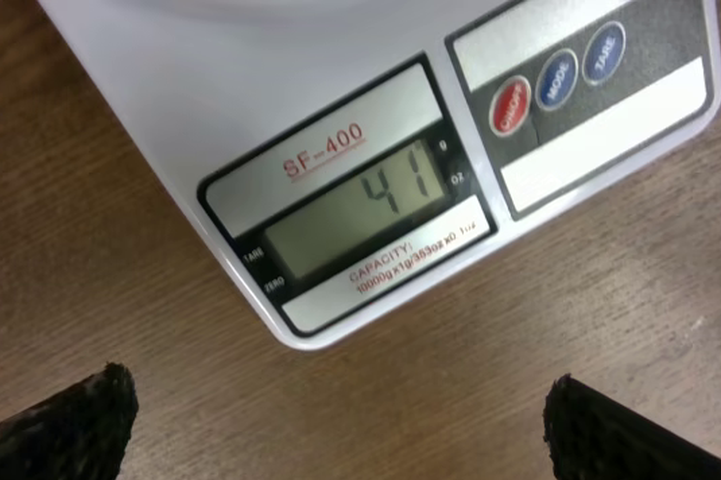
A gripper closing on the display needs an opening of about 1.7 centimeters.
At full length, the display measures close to 4.9 centimeters.
